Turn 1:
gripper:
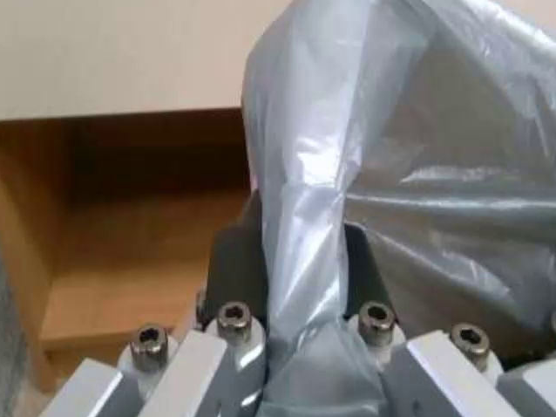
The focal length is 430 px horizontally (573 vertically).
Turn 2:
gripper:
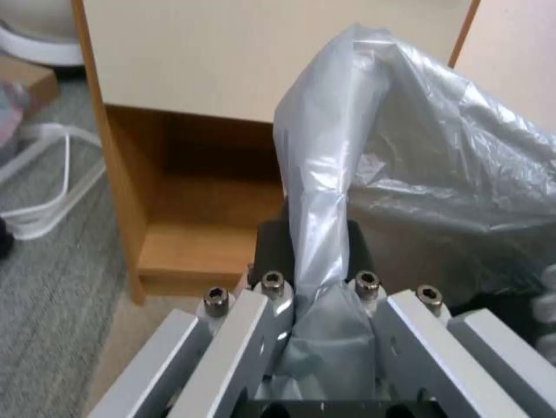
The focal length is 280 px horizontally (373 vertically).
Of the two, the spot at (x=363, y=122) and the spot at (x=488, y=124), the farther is the spot at (x=488, y=124).
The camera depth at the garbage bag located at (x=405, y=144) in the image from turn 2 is 13.0 cm.
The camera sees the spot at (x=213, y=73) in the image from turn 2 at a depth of 28.8 cm.
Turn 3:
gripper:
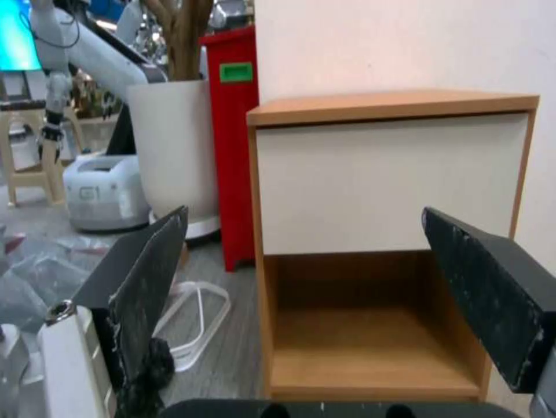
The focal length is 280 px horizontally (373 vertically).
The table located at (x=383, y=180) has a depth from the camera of 40.2 cm.
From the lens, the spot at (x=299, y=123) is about 39.1 cm away.
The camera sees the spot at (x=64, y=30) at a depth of 121.4 cm.
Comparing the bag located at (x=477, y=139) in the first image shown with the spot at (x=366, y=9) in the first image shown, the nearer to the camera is the spot at (x=366, y=9) in the first image shown.
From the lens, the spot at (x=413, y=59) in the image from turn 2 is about 10.7 cm away.
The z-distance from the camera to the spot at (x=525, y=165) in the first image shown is 14.8 cm.
